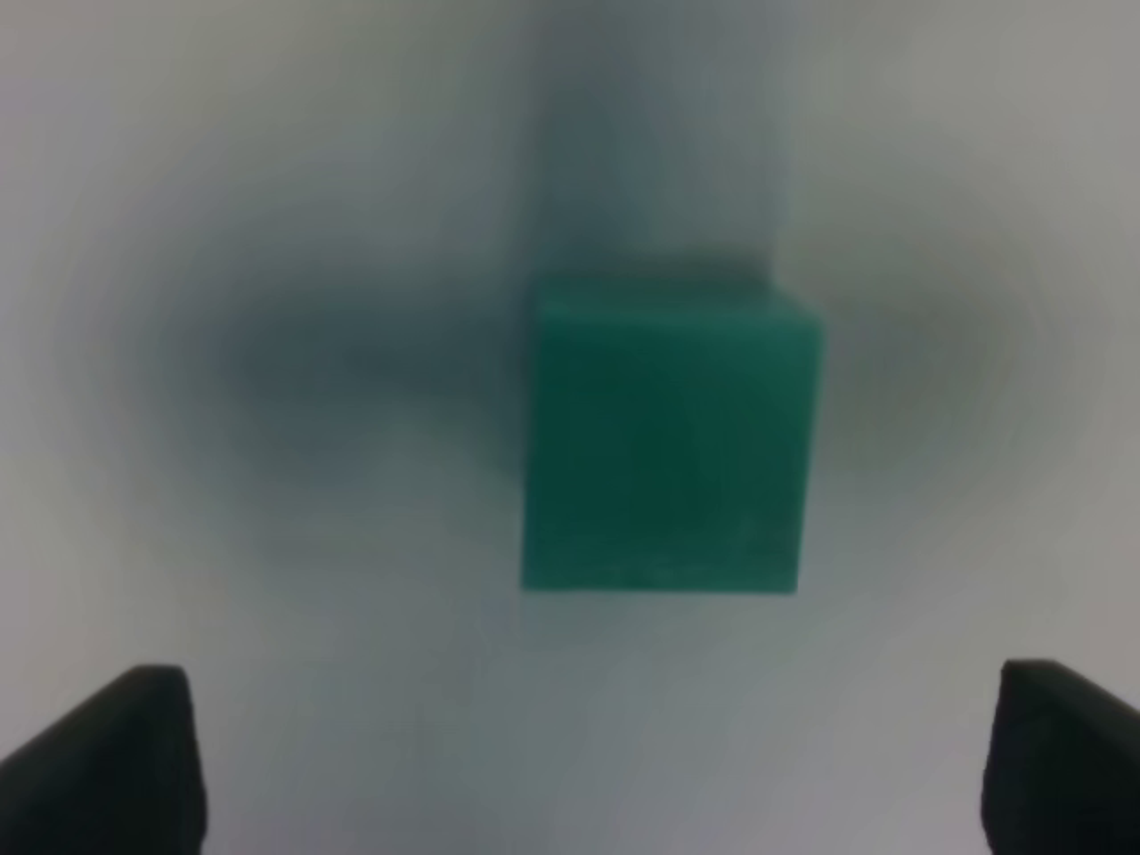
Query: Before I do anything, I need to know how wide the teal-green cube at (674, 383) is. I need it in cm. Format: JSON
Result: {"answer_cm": 4.2}
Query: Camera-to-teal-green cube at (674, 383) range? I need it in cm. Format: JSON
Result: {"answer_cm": 16.0}
